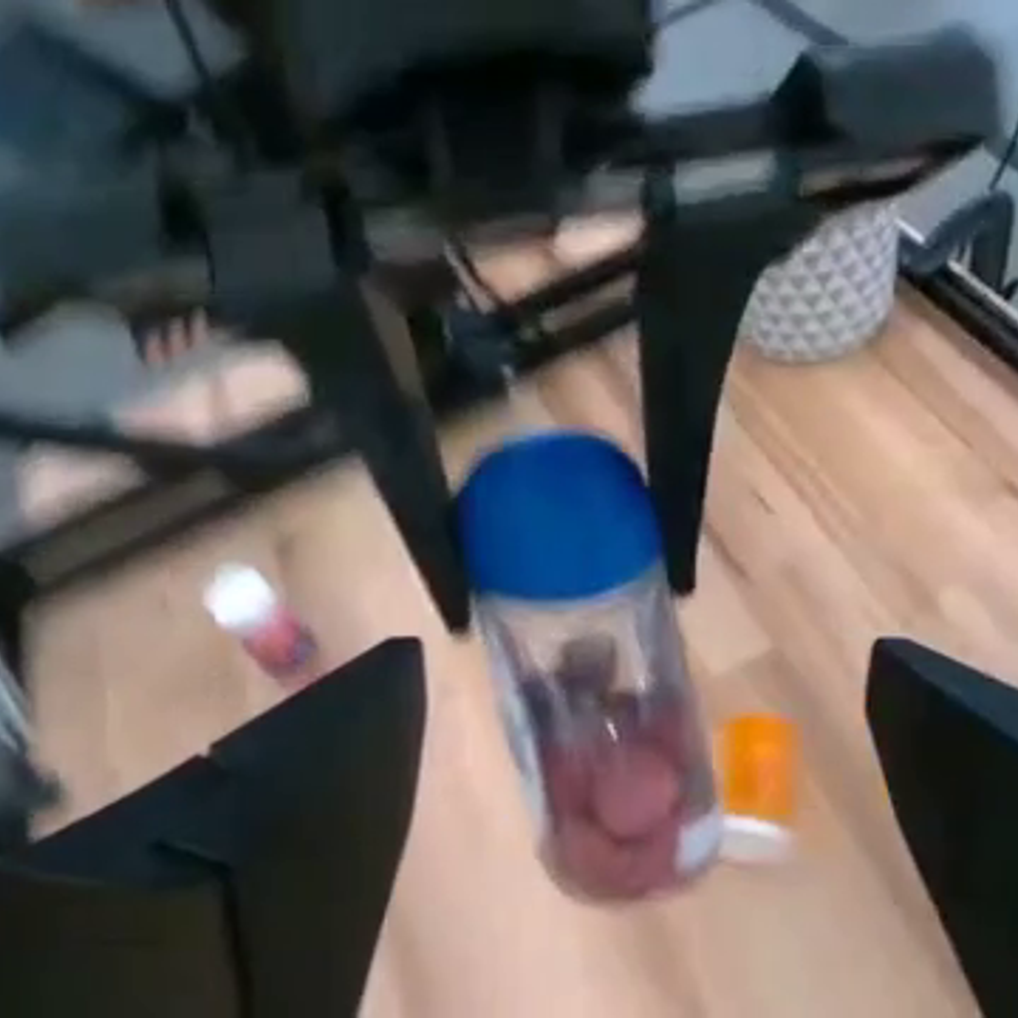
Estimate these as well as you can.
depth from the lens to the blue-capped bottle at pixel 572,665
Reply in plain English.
Measured from the camera, the blue-capped bottle at pixel 572,665 is 16.9 centimeters away.

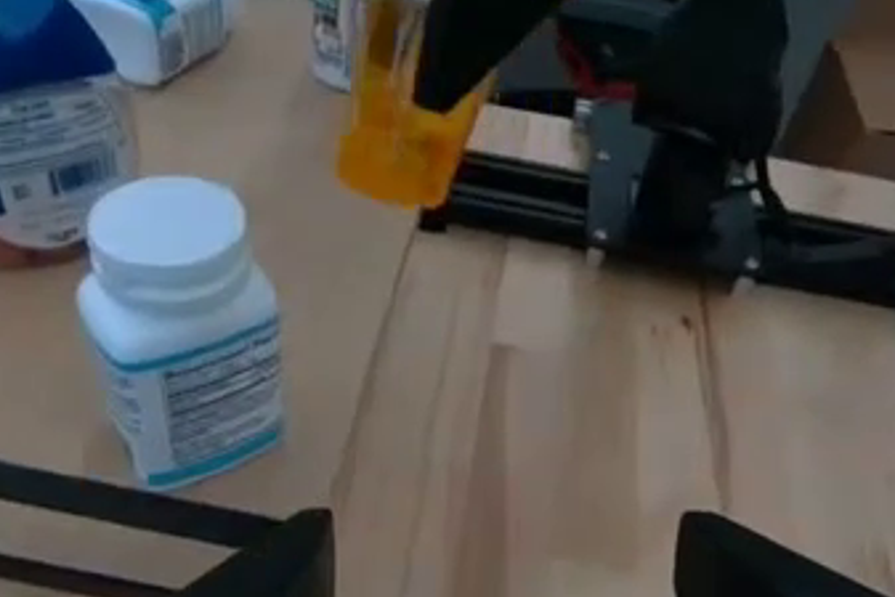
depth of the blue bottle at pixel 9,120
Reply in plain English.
Measured from the camera, the blue bottle at pixel 9,120 is 28.3 centimeters away.

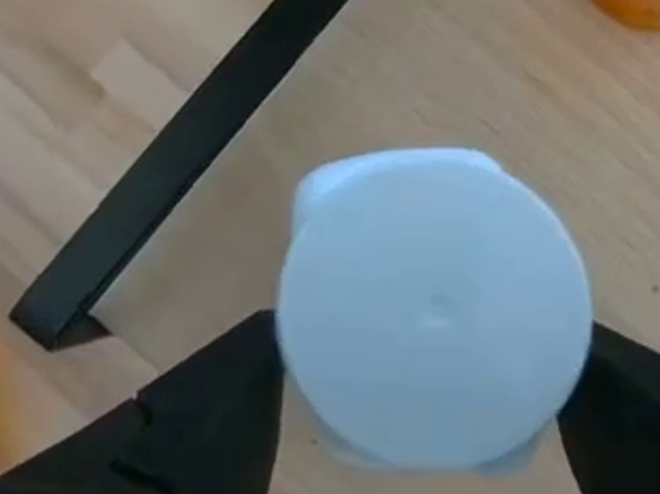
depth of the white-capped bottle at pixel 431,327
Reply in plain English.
Measured from the camera, the white-capped bottle at pixel 431,327 is 8.1 centimeters away.

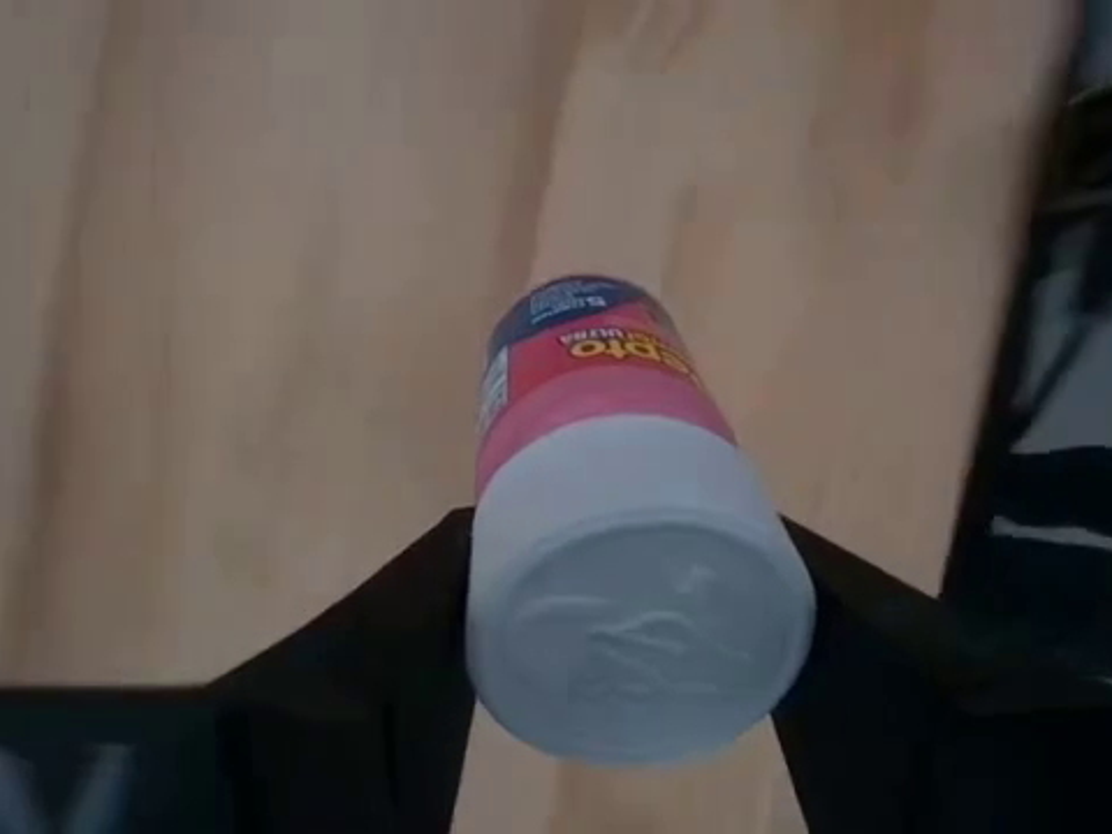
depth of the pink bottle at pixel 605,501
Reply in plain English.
Measured from the camera, the pink bottle at pixel 605,501 is 7.8 centimeters away.

